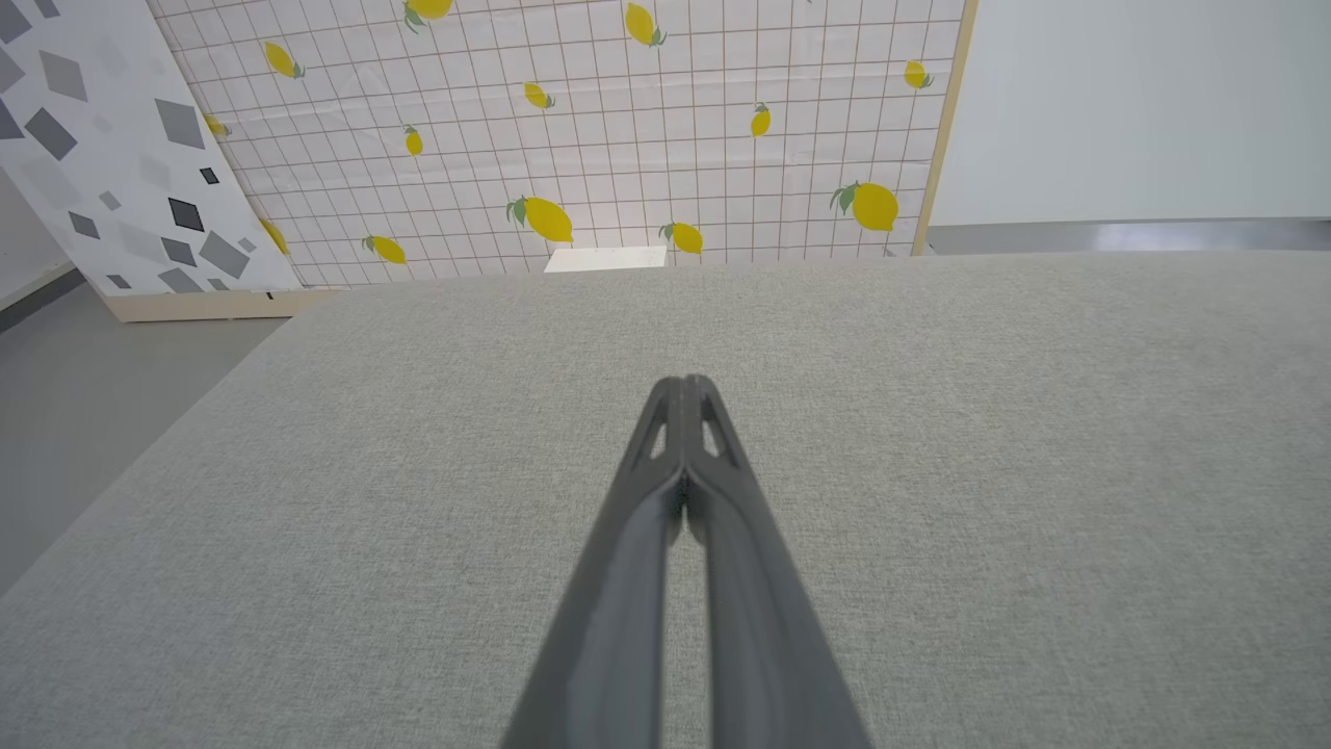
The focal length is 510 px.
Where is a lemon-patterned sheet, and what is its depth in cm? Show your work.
Location: (460, 136)
Edge pixels: (220, 143), (935, 143)
Size in the image = 935 − 220 = 715 px
True size ≈ 127.1 cm
Distance = focal length × true size ÷ size in the image = 510 × 127.1 ÷ 715 = 90.7 cm
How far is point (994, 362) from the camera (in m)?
0.305
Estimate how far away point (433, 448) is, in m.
0.290
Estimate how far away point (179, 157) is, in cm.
93.1
